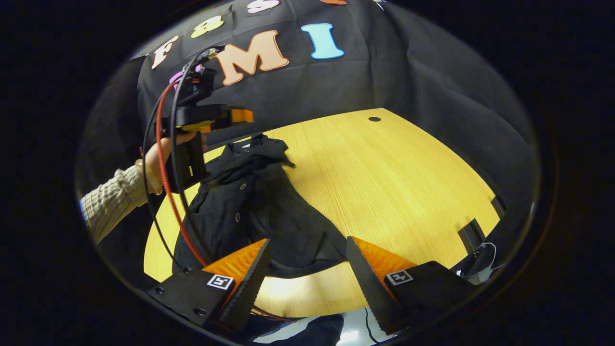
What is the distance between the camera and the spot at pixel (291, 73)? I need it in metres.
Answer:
~0.584 m
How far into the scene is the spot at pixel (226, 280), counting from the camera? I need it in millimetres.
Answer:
~70 mm
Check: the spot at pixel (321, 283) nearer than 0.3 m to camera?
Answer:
yes
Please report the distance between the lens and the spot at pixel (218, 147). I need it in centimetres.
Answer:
~87.7 cm
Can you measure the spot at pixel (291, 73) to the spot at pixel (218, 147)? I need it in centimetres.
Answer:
~66.1 cm
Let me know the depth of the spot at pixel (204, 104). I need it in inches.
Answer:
~25.9 in
